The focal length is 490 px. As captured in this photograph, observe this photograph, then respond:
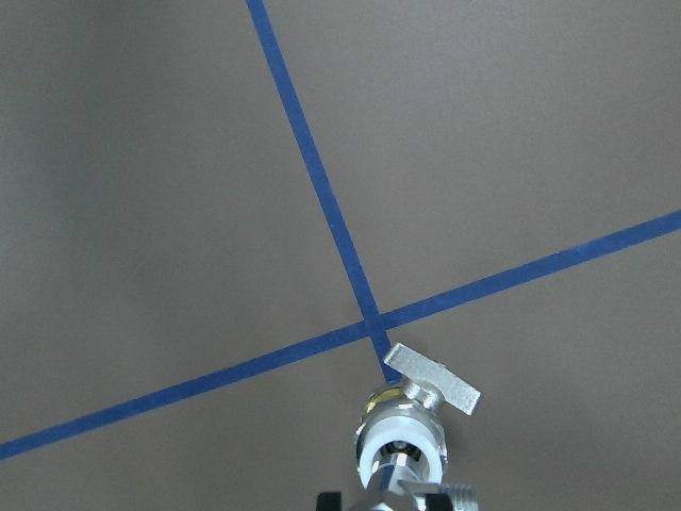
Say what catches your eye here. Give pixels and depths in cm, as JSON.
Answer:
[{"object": "pipe", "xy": [426, 495], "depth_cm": 16.2}]

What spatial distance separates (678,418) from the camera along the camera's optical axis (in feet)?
0.878

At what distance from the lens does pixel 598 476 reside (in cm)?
27.2

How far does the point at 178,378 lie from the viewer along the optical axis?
1.014 feet

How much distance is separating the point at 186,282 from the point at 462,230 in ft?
0.568

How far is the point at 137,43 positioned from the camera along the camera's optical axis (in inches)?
12.64

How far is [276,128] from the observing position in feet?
1.004

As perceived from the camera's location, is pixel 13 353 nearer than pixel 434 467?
No

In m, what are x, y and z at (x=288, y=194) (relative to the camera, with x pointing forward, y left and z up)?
(0.303, 0.032, 0.037)

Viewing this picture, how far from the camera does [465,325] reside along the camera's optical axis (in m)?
0.286

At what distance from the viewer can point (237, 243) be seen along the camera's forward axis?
0.307 meters

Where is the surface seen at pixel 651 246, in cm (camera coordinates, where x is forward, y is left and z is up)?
(27.2, -17.3, 0.4)

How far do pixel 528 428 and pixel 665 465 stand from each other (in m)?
0.075

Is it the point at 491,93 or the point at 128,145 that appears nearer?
the point at 491,93

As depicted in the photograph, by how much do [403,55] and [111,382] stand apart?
27.5 centimetres

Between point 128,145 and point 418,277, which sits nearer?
point 418,277

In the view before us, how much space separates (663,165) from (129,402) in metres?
0.349

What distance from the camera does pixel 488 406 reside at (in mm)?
282
